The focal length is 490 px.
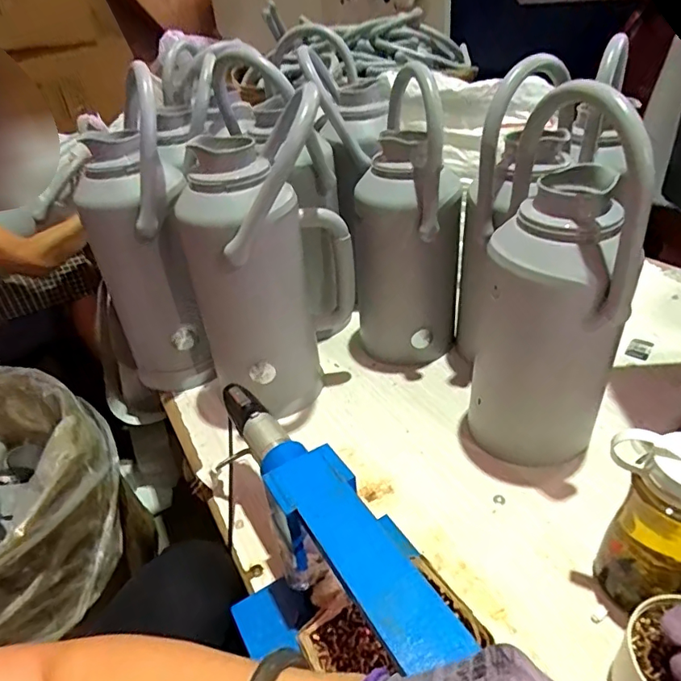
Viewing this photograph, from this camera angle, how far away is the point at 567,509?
59.4 cm

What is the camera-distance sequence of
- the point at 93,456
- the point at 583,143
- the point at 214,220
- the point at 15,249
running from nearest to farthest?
1. the point at 214,220
2. the point at 583,143
3. the point at 93,456
4. the point at 15,249

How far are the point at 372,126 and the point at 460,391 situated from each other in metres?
0.449

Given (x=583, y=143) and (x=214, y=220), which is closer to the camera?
(x=214, y=220)

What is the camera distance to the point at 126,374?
4.368 feet

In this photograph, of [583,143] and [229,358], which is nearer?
[583,143]

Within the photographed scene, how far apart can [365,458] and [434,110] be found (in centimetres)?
45.5

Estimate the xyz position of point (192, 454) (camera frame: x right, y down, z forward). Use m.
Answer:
(-0.218, 0.168, 0.727)

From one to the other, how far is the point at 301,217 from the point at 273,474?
350 millimetres

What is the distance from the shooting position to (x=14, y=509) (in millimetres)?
993

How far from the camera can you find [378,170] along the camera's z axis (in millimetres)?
698

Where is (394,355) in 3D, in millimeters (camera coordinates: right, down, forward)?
(92, 25, 838)

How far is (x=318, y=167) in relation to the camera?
726 millimetres

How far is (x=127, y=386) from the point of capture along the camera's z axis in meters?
1.355

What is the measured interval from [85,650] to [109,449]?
79.3cm

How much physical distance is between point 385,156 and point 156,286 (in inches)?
14.84

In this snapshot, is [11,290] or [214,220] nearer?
[214,220]

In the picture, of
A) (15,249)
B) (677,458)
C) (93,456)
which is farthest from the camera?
(15,249)

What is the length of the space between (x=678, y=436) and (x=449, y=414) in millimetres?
335

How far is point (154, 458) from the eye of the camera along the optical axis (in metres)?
1.468

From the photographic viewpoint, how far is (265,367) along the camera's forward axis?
70.1 cm

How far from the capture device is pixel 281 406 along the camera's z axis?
2.509 ft

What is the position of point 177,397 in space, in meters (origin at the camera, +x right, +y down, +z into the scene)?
(-0.266, 0.092, 0.804)
